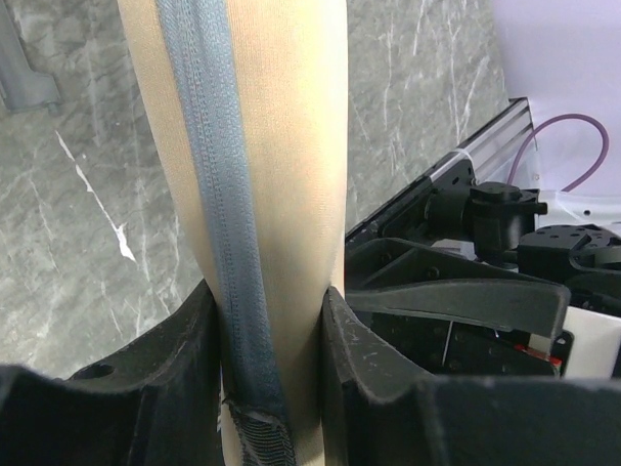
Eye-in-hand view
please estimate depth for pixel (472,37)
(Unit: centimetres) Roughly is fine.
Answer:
Estimated at 62 centimetres.
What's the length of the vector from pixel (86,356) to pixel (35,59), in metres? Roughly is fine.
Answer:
I get 0.22 metres.
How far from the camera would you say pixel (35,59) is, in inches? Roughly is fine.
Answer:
That's 12 inches.
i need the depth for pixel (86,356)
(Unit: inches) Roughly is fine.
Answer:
The camera is 14 inches from pixel (86,356).
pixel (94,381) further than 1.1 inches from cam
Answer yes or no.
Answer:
Yes.
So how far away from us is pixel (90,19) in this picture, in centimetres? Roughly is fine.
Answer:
32 centimetres, roughly.
